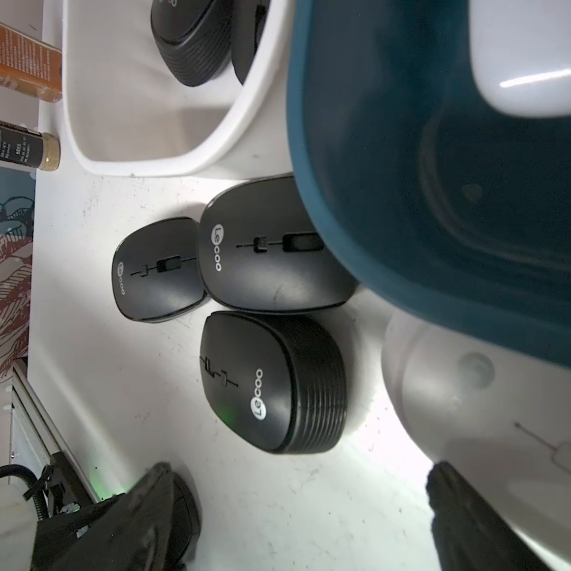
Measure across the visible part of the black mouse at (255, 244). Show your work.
Real size ≈ 6.4 cm
Endpoints: (224, 192), (297, 312)
Size in pixels = √((297 − 224)² + (312 − 192)²) = 140 px
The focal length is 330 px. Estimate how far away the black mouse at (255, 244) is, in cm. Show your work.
Depth = focal length × real size ÷ size in pixels = 330 × 6.4 ÷ 140 = 15.1 cm
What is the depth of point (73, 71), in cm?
17.6
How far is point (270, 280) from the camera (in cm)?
14.4
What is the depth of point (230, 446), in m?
0.20
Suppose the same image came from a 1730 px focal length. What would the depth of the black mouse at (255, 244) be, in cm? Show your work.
Depth = focal length × real size ÷ size in pixels = 1730 × 6.4 ÷ 140 = 79.1 cm
